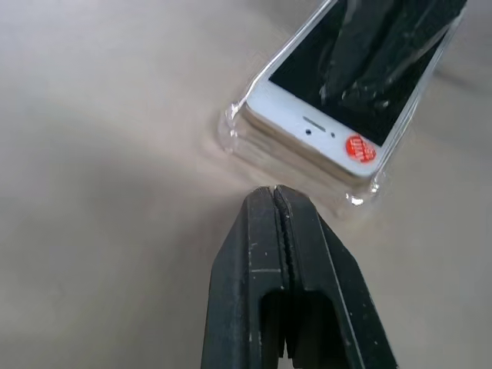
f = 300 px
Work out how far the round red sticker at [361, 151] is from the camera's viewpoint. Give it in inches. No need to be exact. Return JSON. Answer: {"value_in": 4}
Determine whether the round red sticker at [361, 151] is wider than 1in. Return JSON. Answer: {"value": false}
